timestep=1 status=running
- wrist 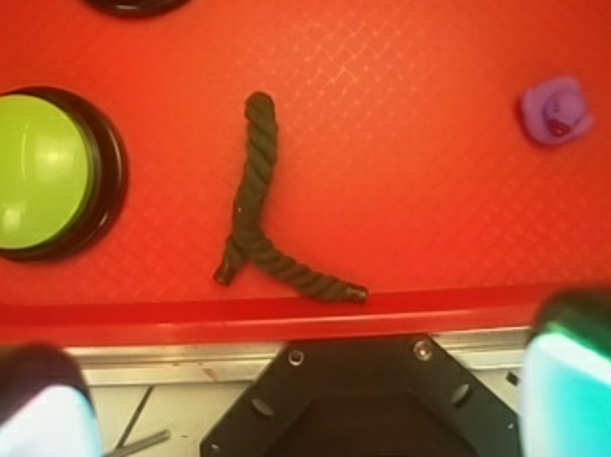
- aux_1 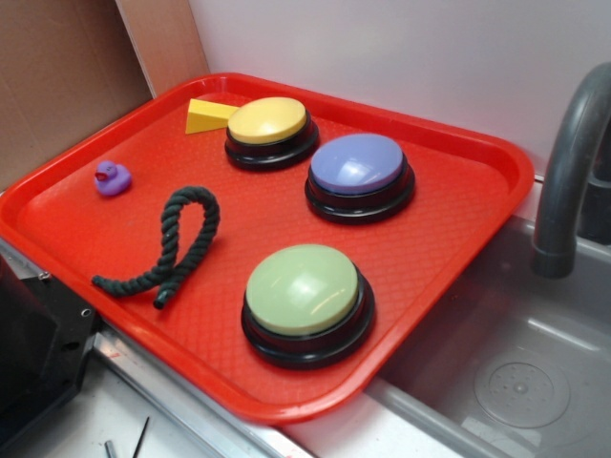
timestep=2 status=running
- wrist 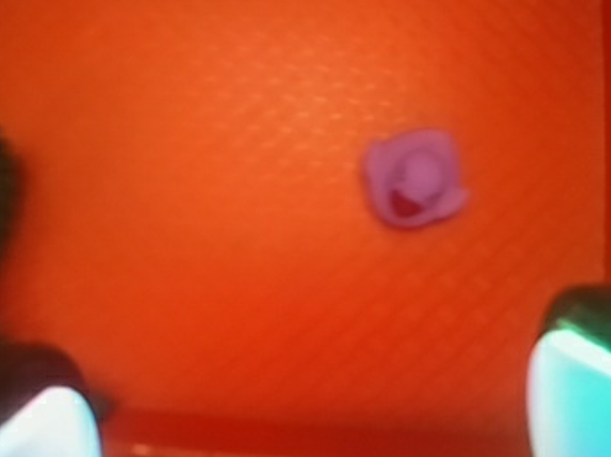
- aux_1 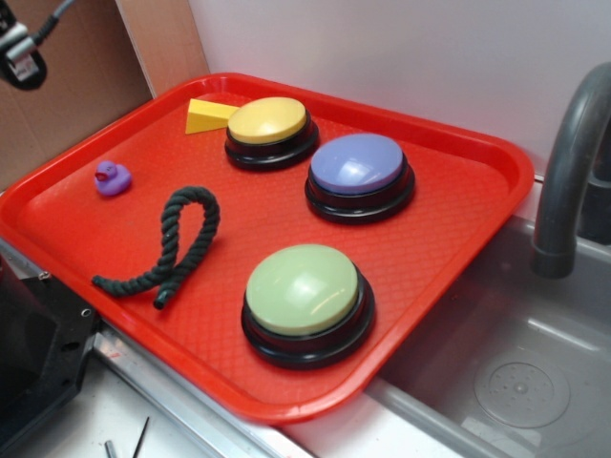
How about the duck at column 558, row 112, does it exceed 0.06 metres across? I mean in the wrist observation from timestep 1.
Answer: no
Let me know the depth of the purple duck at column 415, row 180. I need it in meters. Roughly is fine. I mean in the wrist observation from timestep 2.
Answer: around 0.23 metres
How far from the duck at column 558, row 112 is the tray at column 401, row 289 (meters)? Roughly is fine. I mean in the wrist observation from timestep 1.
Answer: around 0.13 metres
